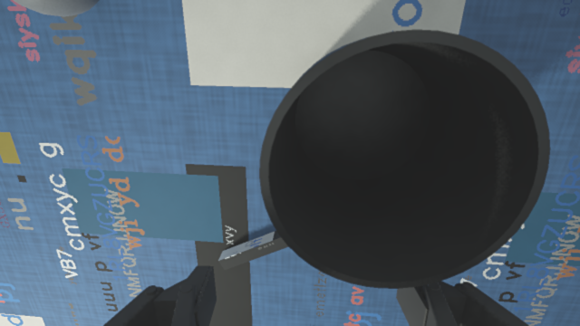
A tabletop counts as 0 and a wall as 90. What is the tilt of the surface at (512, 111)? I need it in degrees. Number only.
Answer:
89
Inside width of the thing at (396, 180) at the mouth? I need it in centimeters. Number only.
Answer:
8.2
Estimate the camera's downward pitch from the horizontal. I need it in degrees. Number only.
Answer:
68
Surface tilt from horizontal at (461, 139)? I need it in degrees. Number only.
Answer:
88
